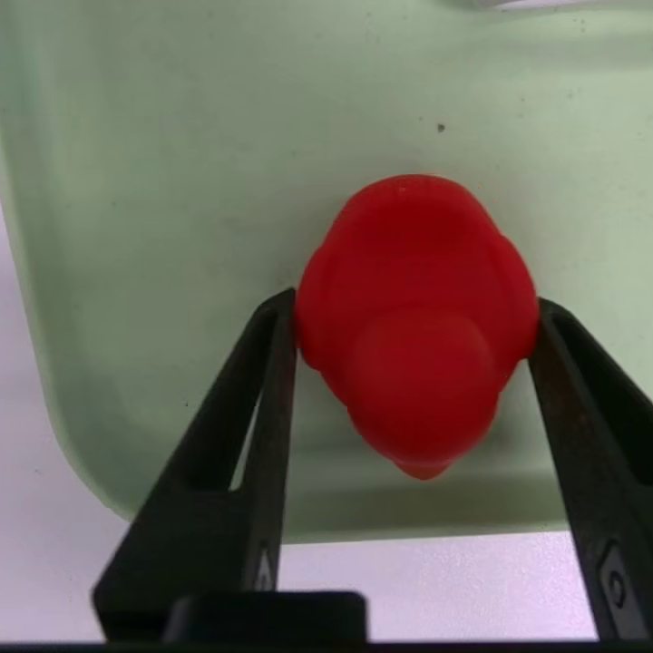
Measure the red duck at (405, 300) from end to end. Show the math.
Actual size ≈ 5.0 cm
Endpoints: (338, 214), (494, 414)
Size in pixels = √((494 - 338)² + (414 - 214)²) = 254 px
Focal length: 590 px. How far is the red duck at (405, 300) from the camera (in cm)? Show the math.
Depth = focal length × actual size / size in pixels = 590 × 5.0 / 254 = 11.6 cm
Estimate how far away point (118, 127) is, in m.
0.121
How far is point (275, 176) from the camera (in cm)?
12.2
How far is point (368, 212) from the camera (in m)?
0.112
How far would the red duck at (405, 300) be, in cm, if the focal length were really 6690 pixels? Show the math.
Depth = focal length × actual size / size in pixels = 6690 × 5.0 / 254 = 131.7 cm
